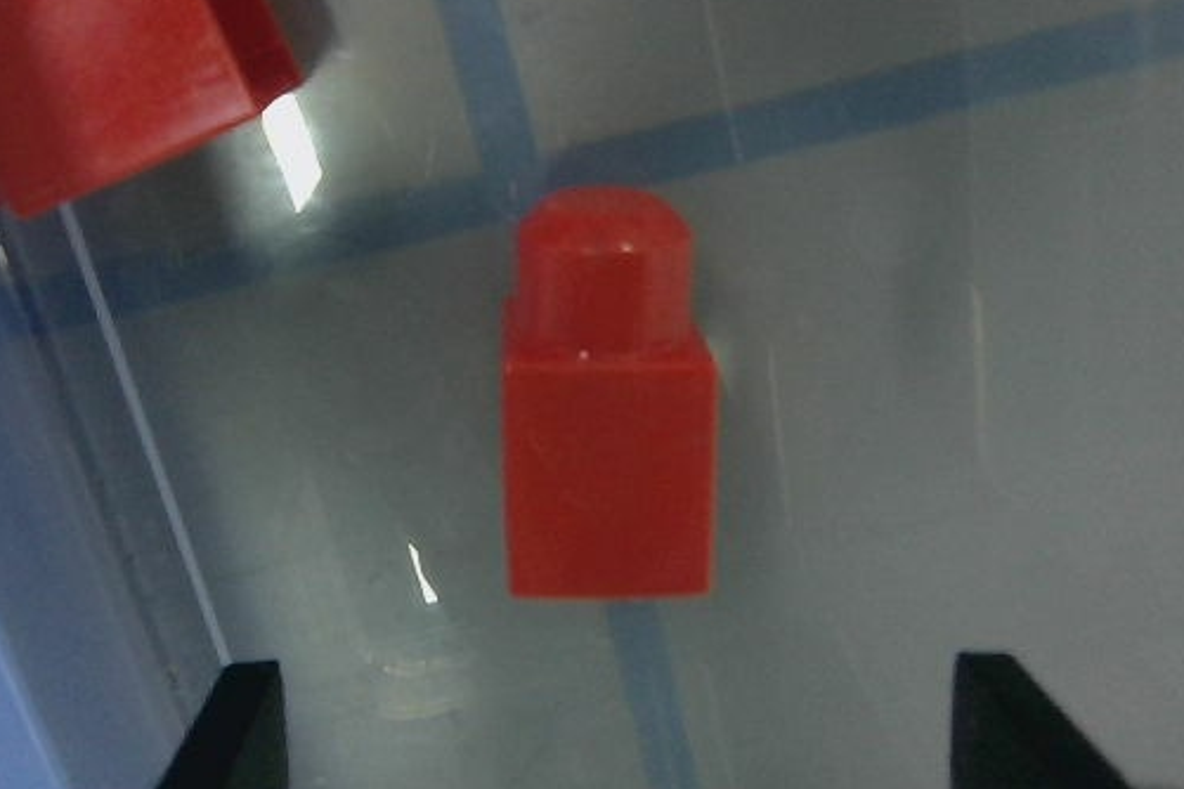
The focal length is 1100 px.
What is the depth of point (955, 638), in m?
0.214
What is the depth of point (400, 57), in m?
0.178
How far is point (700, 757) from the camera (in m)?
0.221
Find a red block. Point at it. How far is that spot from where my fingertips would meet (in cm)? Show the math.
Where the fingertips would meet: at (611, 683), depth ≈ 16.0 cm
Red block: at (613, 426), depth ≈ 15.7 cm
Forward = object depth - fingertip depth = 15.7 - 16.0 = -0.3 cm
Right of the fingertips ≈ 0.0 cm
Down from the fingertips ≈ -3.8 cm
Straight-line distance = √(forward² + right² + down²) = √((-0.3)² + 0.0² + (-3.8)²) = 3.8 cm
